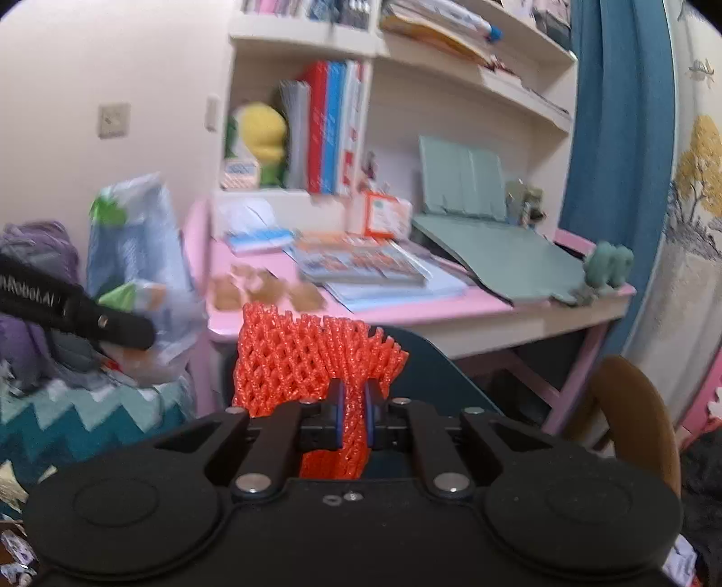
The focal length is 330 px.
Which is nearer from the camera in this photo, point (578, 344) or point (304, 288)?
point (304, 288)

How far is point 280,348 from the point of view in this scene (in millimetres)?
147

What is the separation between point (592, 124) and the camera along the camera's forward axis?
2.666 ft

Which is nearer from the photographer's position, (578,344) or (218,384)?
(218,384)

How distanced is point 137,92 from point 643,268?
1.506m

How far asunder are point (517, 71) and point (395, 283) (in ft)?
3.508

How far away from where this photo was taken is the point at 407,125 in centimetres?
86.8

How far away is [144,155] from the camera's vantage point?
658 mm

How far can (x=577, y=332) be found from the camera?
1.015 meters

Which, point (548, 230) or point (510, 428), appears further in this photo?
point (548, 230)

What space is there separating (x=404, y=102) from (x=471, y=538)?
1006 millimetres

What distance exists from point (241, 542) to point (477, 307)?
0.486 m

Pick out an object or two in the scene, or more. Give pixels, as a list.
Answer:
- orange foam fruit net [315, 356]

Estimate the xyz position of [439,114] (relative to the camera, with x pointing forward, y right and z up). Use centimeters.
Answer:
(88.5, 25.5, 57.9)

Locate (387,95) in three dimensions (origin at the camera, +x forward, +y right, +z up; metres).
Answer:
(0.802, 0.088, 0.582)

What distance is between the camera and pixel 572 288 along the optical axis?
1.886 feet

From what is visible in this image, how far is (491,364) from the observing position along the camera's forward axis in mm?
1267

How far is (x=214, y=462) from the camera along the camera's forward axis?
0.207 feet
